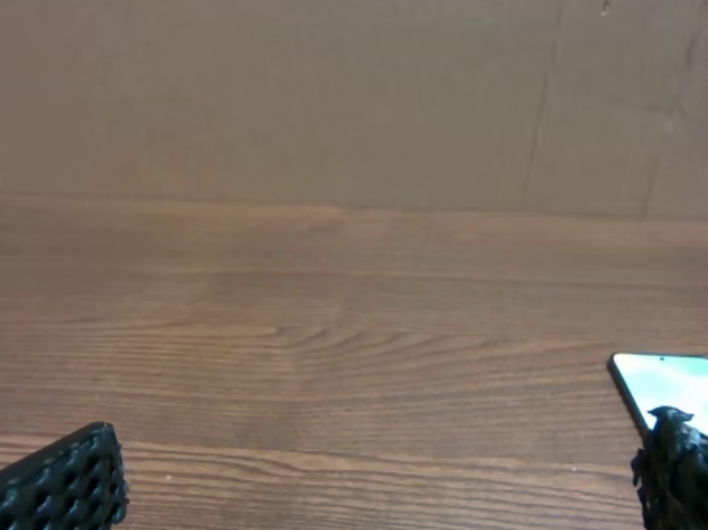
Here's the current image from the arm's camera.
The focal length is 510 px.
range offset the spot at pixel [215, 252] behind the spot at pixel [246, 509] = 9.9 inches
foreground pick, the spot at pixel [318, 296] vs the spot at pixel [402, 191] = the spot at pixel [318, 296]
closer to camera (the spot at pixel [532, 411] vs the spot at pixel [44, 350]) = the spot at pixel [532, 411]
camera range to the spot at pixel [245, 487] = 11.0 inches
